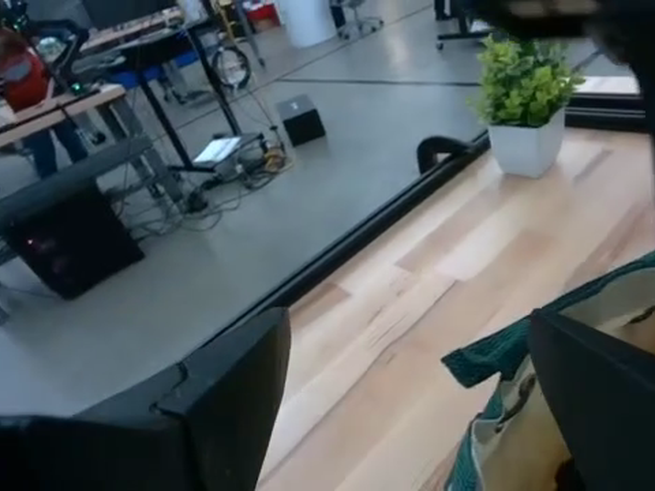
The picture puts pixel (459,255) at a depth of 0.439 m.
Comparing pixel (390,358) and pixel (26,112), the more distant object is pixel (26,112).
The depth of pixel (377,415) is 0.324 m.
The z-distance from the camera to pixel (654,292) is 0.165 m.
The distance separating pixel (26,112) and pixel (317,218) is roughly 1.535 m.
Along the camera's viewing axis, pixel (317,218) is 2.380 m out.
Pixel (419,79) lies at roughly 3.585 m from the camera.
